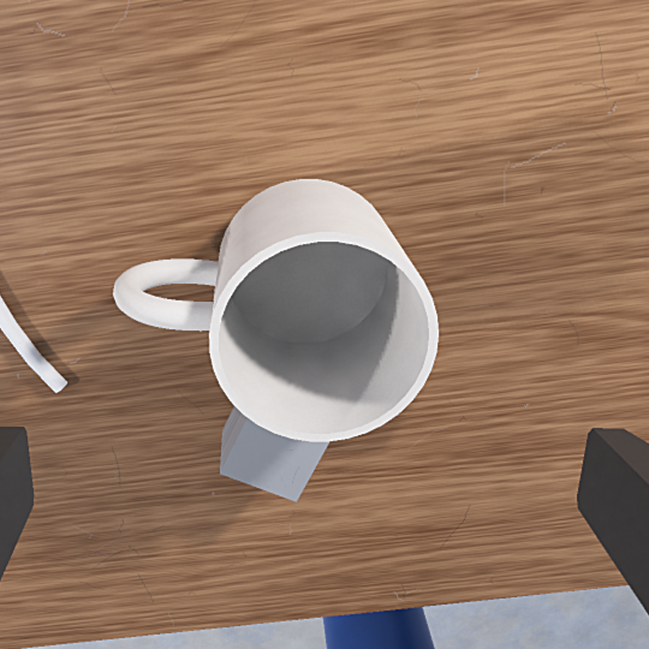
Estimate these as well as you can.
Along the gripper's pointing direction, would the mug lie beyond a 90 mm advance? -> yep
The spot at (402, 191) left of the gripper? -> nope
hmm, the spot at (152, 545)... left of my hand or right? Reply in plain English. -> The spot at (152, 545)? left.
Find: distance between gripper tips and the cube. Reply in plain English. -> Roughly 179 mm.
At what distance from the camera does the spot at (402, 191) appear? Reply in plain English. -> That's 303 mm.
How far is it, along the gripper's heading, from the fingertips to the spot at (152, 545)? Reply in plain English. -> Roughly 194 mm.
